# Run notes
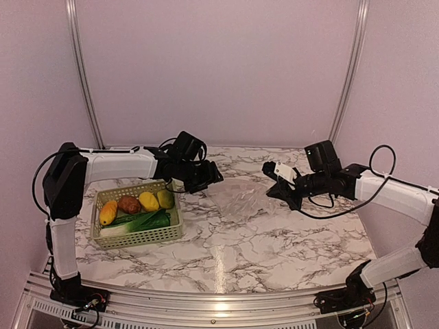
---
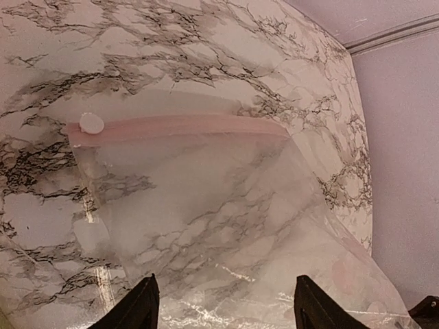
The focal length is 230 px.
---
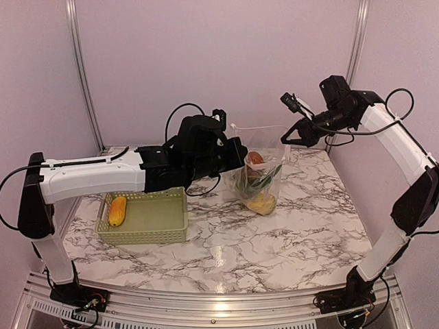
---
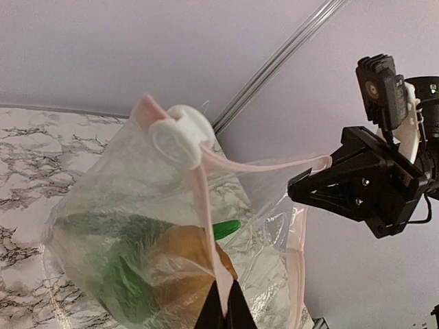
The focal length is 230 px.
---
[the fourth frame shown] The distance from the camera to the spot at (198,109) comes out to 70.7 cm.
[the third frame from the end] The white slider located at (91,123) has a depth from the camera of 15.9 cm.
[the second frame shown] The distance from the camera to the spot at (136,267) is 17.1 cm.
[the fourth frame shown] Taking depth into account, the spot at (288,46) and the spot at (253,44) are 12.4 cm apart.
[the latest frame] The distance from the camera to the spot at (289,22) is 54.8 cm.
